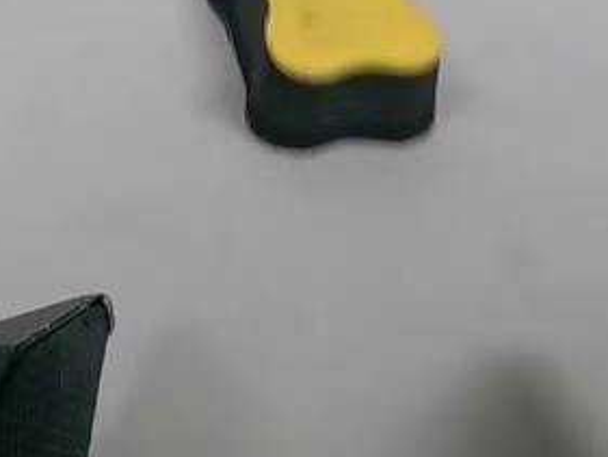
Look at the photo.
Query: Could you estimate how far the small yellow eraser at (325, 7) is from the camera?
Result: Approximately 16.0 centimetres.
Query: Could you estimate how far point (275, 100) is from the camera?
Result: Approximately 15.4 centimetres.
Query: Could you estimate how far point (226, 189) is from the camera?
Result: Approximately 15.3 centimetres.
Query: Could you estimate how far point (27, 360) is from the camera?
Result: Approximately 7.6 centimetres.
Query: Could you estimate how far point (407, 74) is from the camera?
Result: Approximately 15.3 centimetres.
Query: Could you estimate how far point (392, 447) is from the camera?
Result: Approximately 11.3 centimetres.
